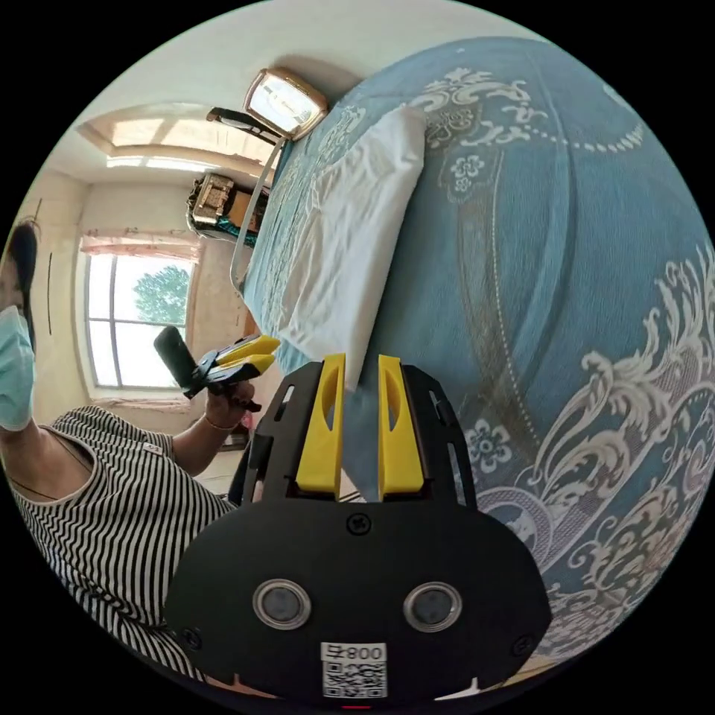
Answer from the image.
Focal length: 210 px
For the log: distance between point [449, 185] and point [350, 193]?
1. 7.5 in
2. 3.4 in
1
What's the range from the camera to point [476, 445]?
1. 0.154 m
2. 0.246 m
1
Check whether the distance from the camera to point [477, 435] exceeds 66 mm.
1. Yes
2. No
1
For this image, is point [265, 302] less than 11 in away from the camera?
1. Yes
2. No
2
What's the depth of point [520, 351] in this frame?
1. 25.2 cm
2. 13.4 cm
2
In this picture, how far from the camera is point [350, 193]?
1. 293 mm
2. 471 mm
1
